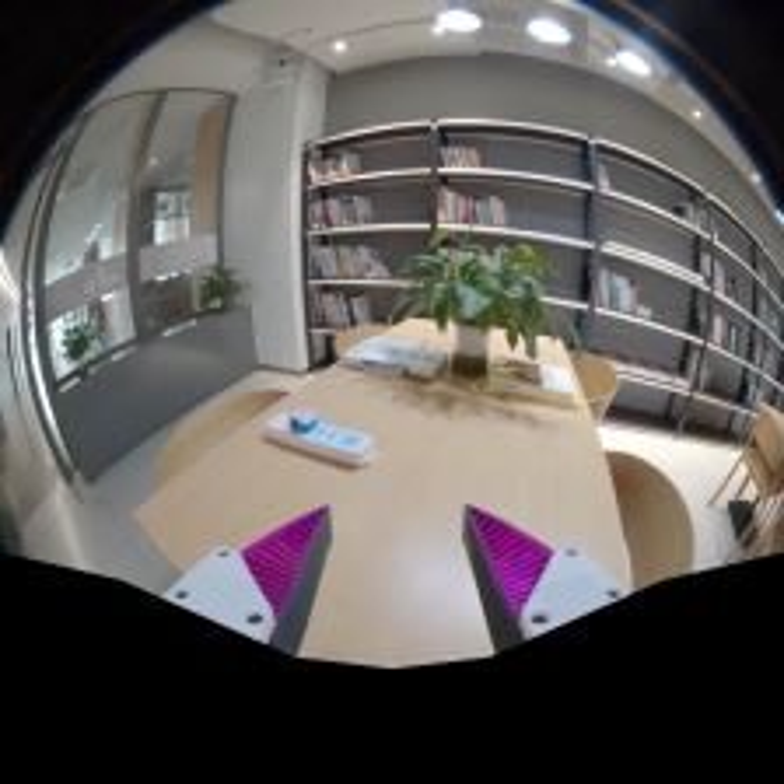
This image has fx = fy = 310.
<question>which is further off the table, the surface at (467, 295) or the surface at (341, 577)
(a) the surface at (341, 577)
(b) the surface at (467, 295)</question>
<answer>(b)</answer>
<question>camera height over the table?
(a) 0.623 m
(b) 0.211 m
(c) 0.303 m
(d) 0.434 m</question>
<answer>(c)</answer>
